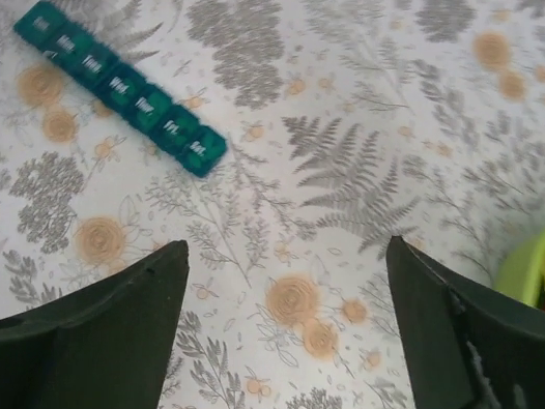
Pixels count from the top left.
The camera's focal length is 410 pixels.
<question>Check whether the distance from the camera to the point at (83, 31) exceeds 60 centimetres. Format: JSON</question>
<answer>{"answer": false}</answer>
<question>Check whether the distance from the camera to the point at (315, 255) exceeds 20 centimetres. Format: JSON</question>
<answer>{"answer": true}</answer>
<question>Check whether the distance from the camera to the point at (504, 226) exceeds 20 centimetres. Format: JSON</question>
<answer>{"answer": true}</answer>
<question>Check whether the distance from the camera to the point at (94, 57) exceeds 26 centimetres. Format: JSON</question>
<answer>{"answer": true}</answer>
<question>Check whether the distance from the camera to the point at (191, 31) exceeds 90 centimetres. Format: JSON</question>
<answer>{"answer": false}</answer>
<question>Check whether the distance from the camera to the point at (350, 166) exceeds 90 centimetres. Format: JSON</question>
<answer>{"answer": false}</answer>
